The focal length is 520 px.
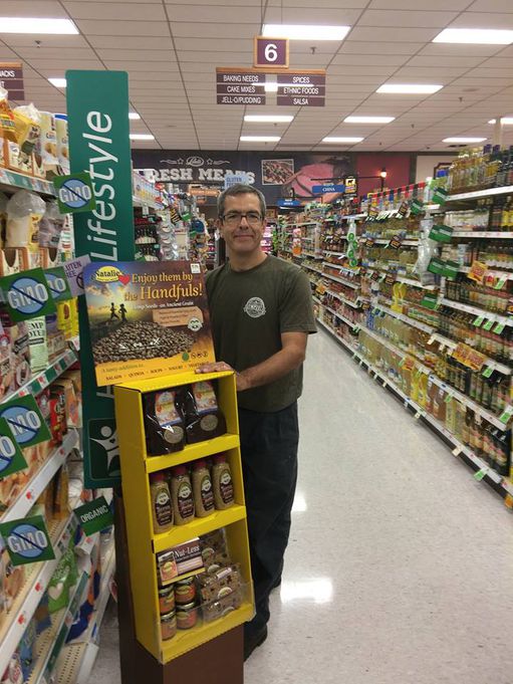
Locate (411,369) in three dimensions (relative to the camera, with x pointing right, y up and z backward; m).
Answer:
(1.55, -0.27, -5.26)

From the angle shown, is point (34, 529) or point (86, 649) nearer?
point (34, 529)

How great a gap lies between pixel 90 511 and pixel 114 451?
0.74 feet

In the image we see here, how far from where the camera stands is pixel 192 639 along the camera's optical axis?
1727 millimetres

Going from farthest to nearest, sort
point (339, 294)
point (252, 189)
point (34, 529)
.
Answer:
point (339, 294) > point (252, 189) > point (34, 529)

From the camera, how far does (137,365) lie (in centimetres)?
163

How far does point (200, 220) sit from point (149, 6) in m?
4.62

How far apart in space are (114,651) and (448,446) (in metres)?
3.15

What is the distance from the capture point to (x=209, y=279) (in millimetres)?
2338

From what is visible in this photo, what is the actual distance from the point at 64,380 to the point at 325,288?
8.48m

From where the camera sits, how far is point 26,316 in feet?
4.35

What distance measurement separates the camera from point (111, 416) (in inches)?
70.9

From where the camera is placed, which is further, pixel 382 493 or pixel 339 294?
pixel 339 294

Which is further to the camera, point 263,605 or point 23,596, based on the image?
point 263,605

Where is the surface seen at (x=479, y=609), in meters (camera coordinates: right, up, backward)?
(1.07, -1.28, -2.51)

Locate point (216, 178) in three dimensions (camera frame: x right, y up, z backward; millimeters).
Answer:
(-1256, 5117, -16375)

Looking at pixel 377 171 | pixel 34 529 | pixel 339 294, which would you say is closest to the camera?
pixel 34 529

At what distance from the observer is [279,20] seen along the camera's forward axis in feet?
21.5

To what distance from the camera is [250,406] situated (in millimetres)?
2189

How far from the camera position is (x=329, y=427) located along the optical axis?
4.88 metres

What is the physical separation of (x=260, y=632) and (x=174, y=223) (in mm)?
4952

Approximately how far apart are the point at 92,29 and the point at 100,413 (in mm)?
6815

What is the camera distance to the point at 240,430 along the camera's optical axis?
2.23 meters
